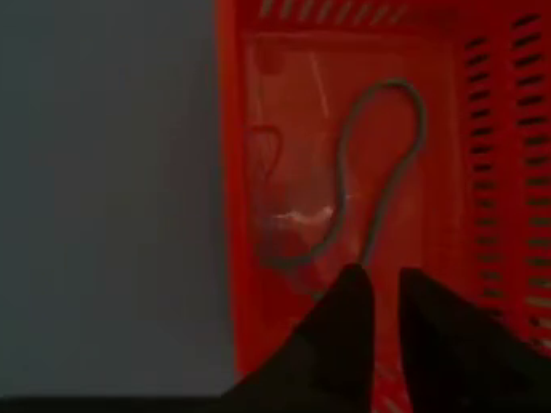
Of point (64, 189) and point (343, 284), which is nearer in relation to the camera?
point (343, 284)

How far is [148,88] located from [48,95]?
31mm

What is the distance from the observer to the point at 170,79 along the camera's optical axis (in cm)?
18.6

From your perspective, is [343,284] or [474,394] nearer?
[474,394]

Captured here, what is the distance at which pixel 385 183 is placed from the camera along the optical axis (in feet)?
0.594

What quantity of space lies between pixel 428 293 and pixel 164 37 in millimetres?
137

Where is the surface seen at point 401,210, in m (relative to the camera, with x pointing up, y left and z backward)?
(-0.001, -0.045, -0.182)

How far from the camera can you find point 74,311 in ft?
0.602

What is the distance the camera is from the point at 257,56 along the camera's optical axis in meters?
0.176

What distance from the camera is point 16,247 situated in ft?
0.587

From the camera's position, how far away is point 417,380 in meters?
0.086

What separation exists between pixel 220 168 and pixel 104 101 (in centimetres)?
4.4

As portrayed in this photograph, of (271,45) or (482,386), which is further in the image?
(271,45)

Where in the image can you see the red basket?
(537, 151)

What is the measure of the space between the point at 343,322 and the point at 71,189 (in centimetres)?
13.2

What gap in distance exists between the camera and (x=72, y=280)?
183 millimetres

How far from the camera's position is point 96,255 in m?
0.184

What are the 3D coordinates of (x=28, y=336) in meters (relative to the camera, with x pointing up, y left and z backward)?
(-0.043, 0.080, -0.181)
